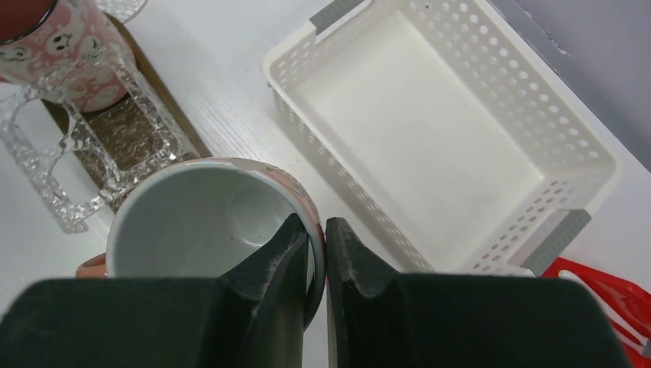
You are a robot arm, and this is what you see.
Distance from camera to the white mug located at (199,222) minus distance to the spot at (143,187): what is it? 4.1 cm
Which of the spot at (411,47) and the spot at (107,248) is at the front, depth-wise? The spot at (107,248)
Calculate the distance from the spot at (335,166) to the white mug located at (199,222). 18.6 cm
Farther one, the spot at (335,166) or the spot at (198,245)? The spot at (335,166)
